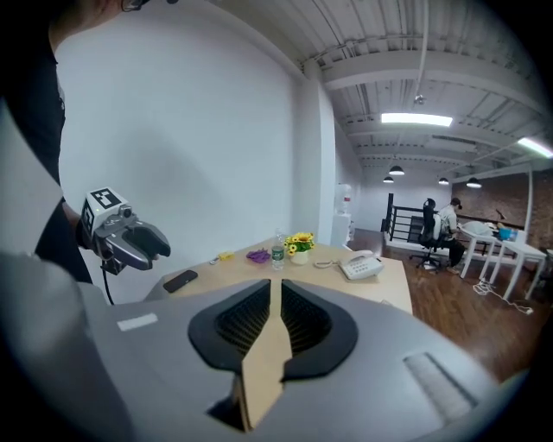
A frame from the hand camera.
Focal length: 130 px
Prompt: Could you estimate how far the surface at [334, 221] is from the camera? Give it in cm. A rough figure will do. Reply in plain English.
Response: The camera is separated from the surface at [334, 221] by 188 centimetres.

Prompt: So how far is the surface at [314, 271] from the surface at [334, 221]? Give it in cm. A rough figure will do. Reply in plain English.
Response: The distance from the surface at [314, 271] to the surface at [334, 221] is 142 centimetres.

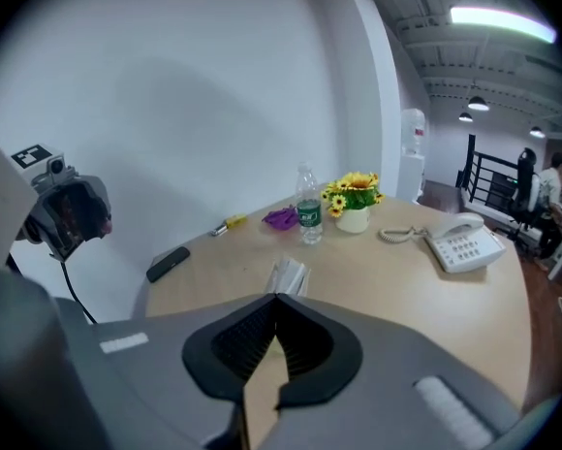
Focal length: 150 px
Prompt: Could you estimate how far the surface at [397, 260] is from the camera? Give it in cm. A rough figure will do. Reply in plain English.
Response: The camera is separated from the surface at [397, 260] by 30 centimetres.

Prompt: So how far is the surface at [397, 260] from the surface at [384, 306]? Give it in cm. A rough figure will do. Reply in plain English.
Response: The distance from the surface at [397, 260] to the surface at [384, 306] is 14 centimetres.

